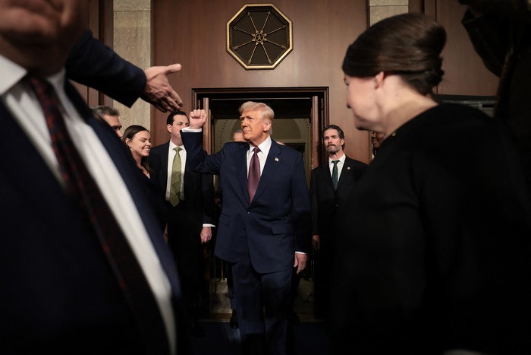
the dark suit jacket @ x=265, y=209 to the dark trousers @ x=186, y=254 straight line (feet): 3.4
object length the dark suit jacket @ x=265, y=209 (feet): 3.6
camera-to-dark trousers @ x=186, y=254 distance (feet): 16.3
